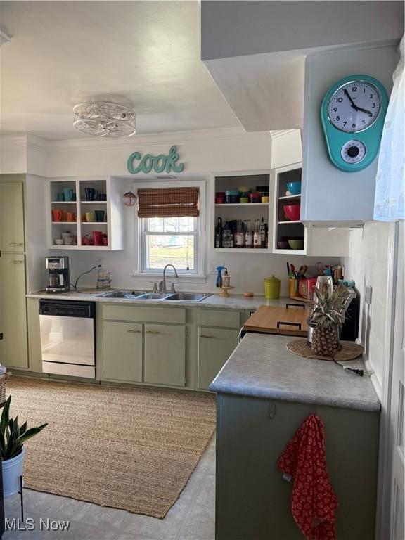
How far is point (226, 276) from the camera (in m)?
3.86
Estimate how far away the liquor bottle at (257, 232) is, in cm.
362.9
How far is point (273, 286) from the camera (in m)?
3.62
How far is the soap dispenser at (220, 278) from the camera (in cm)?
392.2
